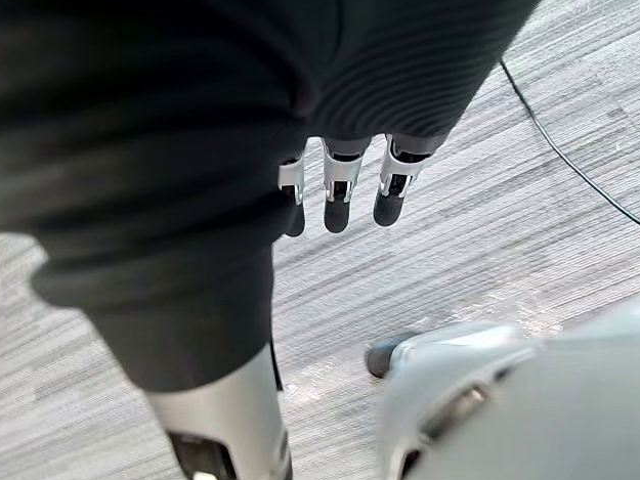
**i need the depth for the spot at pixel <307, 465>**
about 0.516 meters

**does the spot at pixel <361, 314> exceed 0.3 meters in distance from the camera
True or false?**
true

**Let me know the depth of the spot at pixel <14, 330>.**
about 0.682 meters

**The spot at pixel <420, 90> — depth?**
about 0.085 meters

**Check if the spot at pixel <40, 254> is closer to camera than the spot at pixel <566, 301>. True or false?**
false

